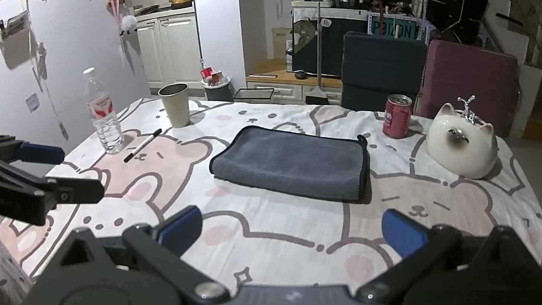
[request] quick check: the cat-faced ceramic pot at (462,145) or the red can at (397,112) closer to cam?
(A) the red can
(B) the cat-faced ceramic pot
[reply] B
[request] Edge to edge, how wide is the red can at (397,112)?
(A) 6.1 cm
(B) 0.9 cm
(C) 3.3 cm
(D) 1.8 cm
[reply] A
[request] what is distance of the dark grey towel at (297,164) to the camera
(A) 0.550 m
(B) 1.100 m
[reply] A
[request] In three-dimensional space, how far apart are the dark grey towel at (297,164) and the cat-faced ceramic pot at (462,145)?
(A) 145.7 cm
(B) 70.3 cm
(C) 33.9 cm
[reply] C
